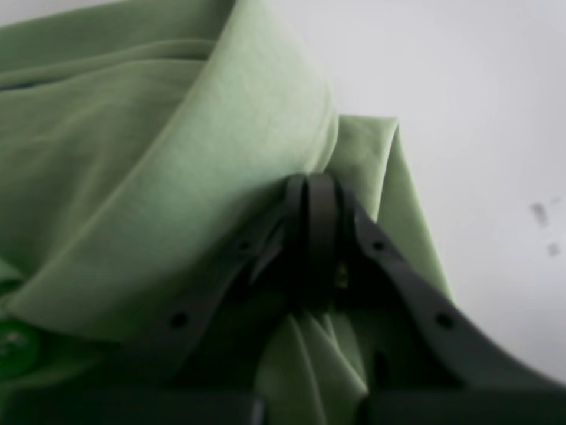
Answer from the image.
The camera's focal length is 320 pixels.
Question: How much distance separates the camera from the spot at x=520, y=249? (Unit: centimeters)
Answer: 11.5 centimeters.

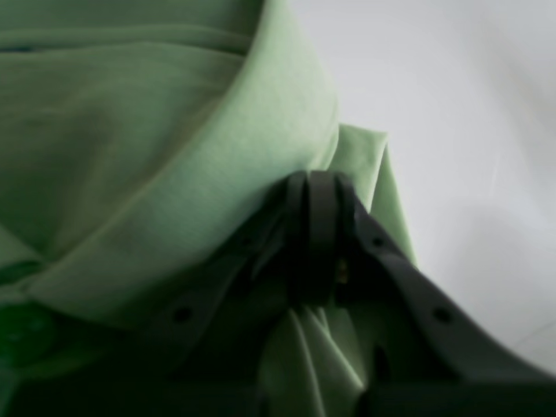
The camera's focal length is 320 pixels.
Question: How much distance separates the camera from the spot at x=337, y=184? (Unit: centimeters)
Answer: 10.1 centimeters.

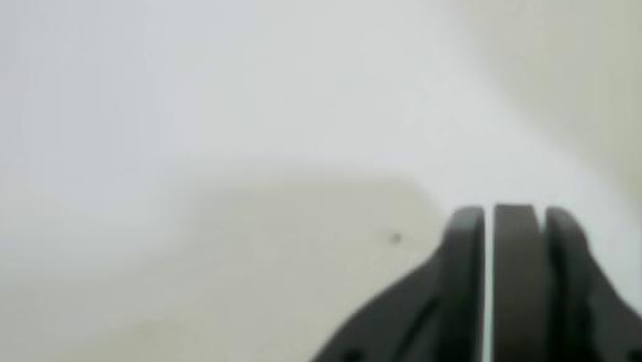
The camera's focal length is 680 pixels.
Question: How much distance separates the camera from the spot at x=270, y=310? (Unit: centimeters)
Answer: 12.1 centimeters.

